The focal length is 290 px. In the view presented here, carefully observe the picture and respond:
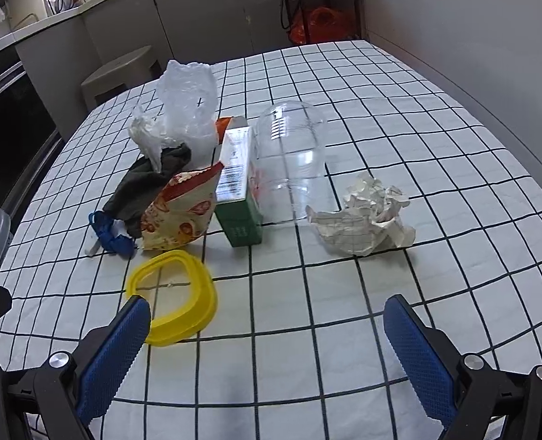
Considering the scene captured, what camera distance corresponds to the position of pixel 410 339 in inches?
3.31

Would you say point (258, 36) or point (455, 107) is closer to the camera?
point (455, 107)

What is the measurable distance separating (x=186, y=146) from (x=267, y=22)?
3.446ft

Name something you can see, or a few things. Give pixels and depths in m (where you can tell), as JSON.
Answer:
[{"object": "green-and-white carton", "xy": [240, 186], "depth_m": 0.202}, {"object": "crumpled paper ball", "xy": [365, 215], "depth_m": 0.183}, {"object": "checked tablecloth", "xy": [407, 130], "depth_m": 0.296}, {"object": "wall", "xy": [501, 21]}, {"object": "red snack bag", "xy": [181, 210], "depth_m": 0.179}, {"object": "clear plastic cup", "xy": [291, 160]}]

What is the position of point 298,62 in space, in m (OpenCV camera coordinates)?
(0.053, -0.297, 0.489)

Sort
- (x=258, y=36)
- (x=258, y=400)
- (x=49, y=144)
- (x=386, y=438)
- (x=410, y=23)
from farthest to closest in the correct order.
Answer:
(x=258, y=36), (x=49, y=144), (x=410, y=23), (x=258, y=400), (x=386, y=438)

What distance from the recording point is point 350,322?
0.568 feet

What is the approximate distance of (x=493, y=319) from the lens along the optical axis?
0.146m

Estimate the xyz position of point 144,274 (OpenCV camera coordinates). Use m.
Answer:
(-0.099, 0.043, 0.211)

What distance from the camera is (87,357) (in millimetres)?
65

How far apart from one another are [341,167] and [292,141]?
0.072 meters

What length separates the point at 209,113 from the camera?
0.271 m

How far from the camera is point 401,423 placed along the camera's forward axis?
122mm

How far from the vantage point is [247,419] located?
14.2cm

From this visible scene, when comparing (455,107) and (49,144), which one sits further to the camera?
(49,144)

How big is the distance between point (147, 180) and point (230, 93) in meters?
0.249

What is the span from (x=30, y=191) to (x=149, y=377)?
2.651ft

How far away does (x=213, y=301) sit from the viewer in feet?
0.641
